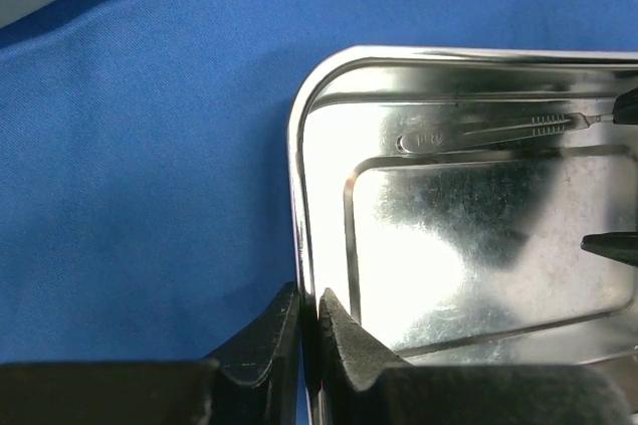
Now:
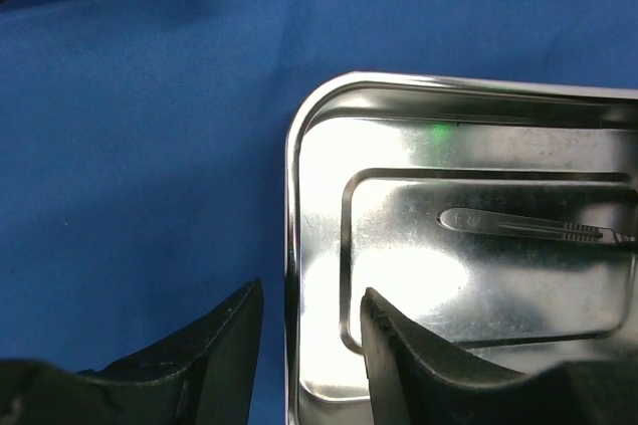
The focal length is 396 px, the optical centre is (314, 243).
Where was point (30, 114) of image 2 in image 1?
out of view
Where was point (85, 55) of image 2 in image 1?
out of view
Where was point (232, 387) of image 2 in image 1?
on the gripper
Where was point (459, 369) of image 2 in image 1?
on the gripper
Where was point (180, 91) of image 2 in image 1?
out of view
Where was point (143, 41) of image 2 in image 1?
out of view
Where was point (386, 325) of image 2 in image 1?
on the gripper
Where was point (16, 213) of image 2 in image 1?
out of view
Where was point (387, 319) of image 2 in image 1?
on the gripper
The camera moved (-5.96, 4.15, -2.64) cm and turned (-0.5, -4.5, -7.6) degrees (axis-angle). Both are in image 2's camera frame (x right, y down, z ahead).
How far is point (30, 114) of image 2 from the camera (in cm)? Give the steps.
Same point in image 1: out of view, so can't triangulate
Depth by eye: about 15.9 cm
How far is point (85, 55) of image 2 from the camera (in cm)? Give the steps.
Same point in image 1: out of view, so can't triangulate
Depth by eye: about 15.8 cm
